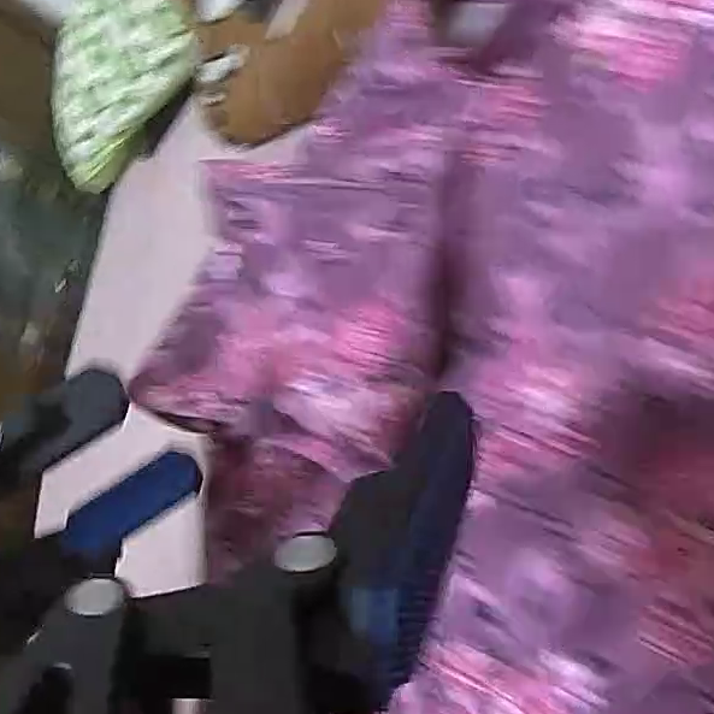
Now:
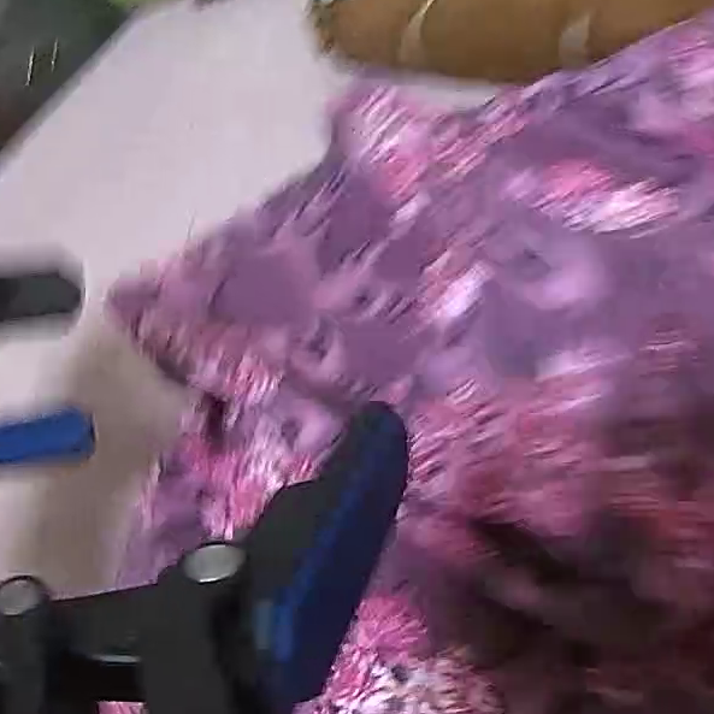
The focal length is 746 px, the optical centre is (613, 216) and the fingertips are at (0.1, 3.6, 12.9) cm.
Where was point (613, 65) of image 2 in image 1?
[373, 47]
